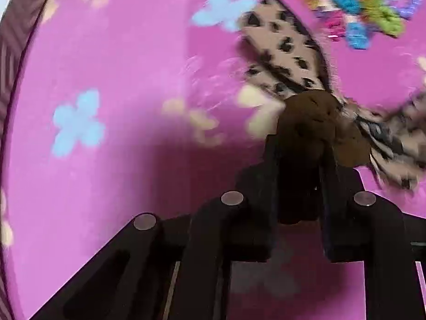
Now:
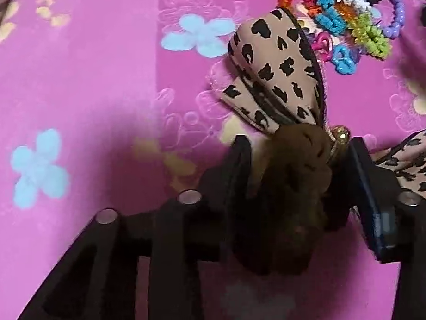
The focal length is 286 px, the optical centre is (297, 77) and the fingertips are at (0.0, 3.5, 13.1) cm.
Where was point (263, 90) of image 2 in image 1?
[269, 67]
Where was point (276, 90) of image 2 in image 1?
[278, 67]
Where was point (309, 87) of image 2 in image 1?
[314, 60]
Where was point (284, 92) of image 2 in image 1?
[287, 68]
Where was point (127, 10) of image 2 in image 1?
out of view
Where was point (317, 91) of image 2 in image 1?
[322, 63]
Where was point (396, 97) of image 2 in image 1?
[406, 74]
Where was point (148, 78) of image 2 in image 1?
[178, 51]
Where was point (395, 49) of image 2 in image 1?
[410, 29]
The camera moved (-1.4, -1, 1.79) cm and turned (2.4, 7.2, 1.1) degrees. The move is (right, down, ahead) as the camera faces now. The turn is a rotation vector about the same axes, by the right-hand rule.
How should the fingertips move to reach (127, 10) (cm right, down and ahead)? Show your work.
Same point in image 1: out of view, so can't triangulate
Depth by eye ≈ 15.2 cm
Right of the camera ≈ -10.5 cm
Down from the camera ≈ -4.2 cm
Offset = (right, down, depth) − fingertips = (-10.5, -4.2, 15.2) − (0.0, 3.5, 13.1) = (-10.5, -7.7, 2.1) cm
Between the fingers? no
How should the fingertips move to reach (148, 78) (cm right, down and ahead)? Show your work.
Same point in image 1: (178, 51)
Lens distortion: too large to triangulate
Depth by eye ≈ 13.6 cm
Right of the camera ≈ -7.8 cm
Down from the camera ≈ 0.1 cm
Offset = (right, down, depth) − fingertips = (-7.8, 0.1, 13.6) − (0.0, 3.5, 13.1) = (-7.8, -3.4, 0.5) cm
Between the fingers? no
